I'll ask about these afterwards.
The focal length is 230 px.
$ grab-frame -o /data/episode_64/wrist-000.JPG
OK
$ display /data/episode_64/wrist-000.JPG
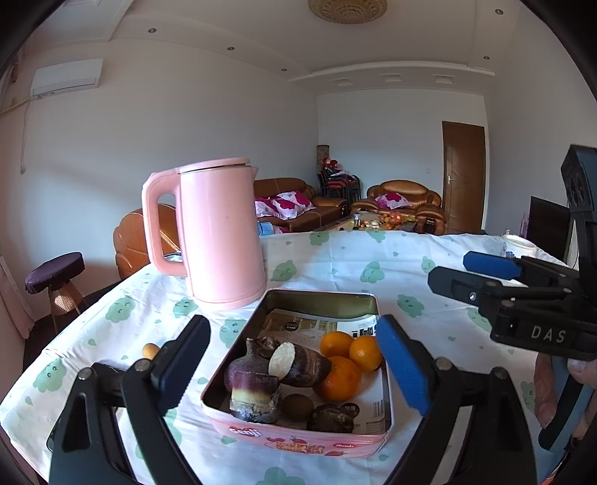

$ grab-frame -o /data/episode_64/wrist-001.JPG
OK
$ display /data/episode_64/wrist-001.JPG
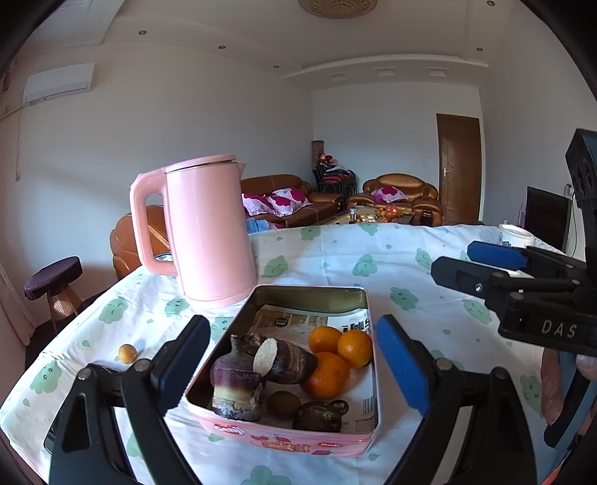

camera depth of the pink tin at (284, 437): 11.9 cm
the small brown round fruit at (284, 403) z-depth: 16.2 cm
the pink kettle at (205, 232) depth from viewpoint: 31.5 cm
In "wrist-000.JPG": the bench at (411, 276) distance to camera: 41.3 cm
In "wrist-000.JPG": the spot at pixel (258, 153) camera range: 319.3 cm
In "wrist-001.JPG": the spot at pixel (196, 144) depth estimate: 237.5 cm
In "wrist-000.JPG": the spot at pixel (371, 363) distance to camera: 19.7 cm
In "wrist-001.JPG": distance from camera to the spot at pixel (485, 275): 9.1 cm
